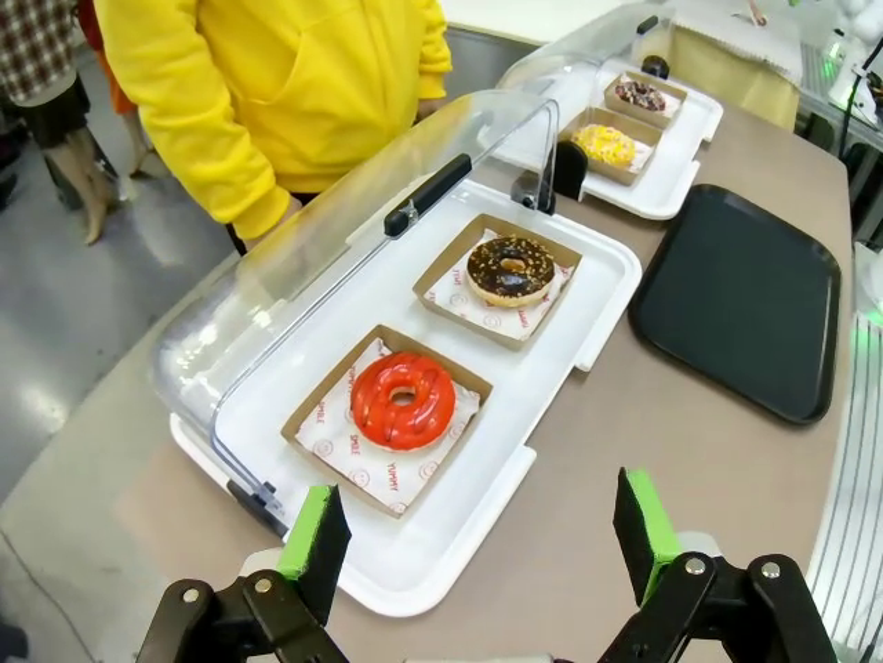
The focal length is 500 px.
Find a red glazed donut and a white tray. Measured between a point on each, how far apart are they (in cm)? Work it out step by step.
Red glazed donut: at (400, 427), depth ≈ 40.5 cm
White tray: at (403, 565), depth ≈ 37.2 cm
Offset in the image plane ≈ 10.9 cm
Depth offset = 40.5 - 37.2 = 3.3 cm
Distance = sqrt(offset in the image plane^2 + depth offset^2) = sqrt(10.9^2 + 3.3^2) = 11.4 cm
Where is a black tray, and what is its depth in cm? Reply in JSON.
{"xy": [737, 297], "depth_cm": 53.5}
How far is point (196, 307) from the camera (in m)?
0.305
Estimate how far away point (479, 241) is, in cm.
57.2
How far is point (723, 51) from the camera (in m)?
1.411
